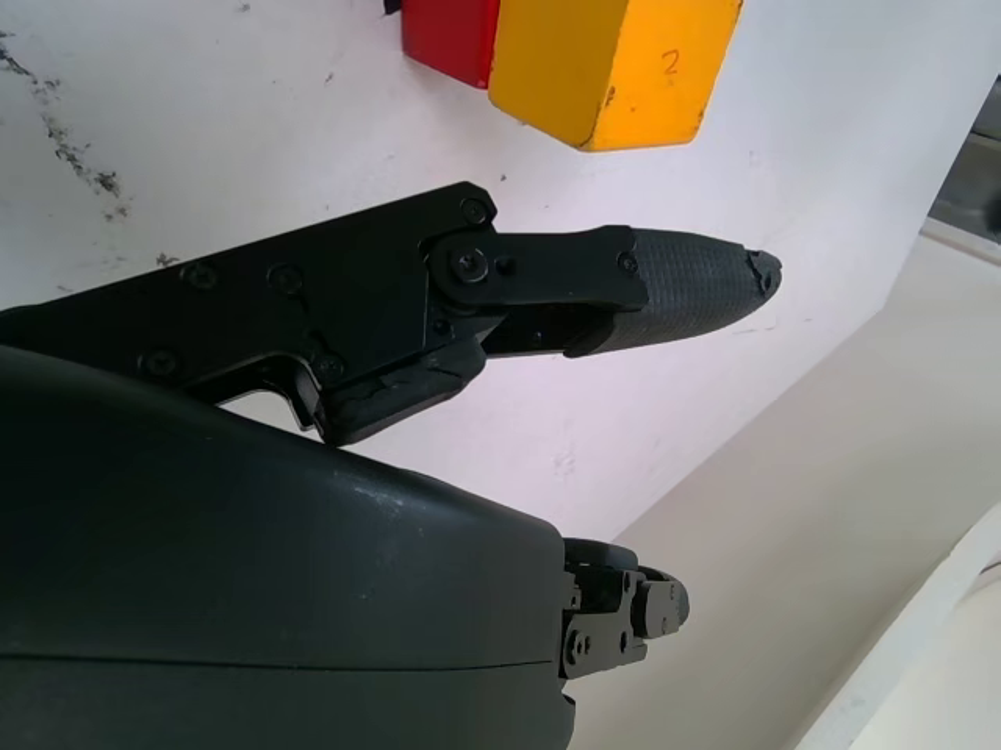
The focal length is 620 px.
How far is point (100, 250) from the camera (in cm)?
18.9
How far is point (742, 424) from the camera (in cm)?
75.8
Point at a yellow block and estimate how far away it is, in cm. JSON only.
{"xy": [613, 66], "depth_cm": 16.4}
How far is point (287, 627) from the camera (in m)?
0.061
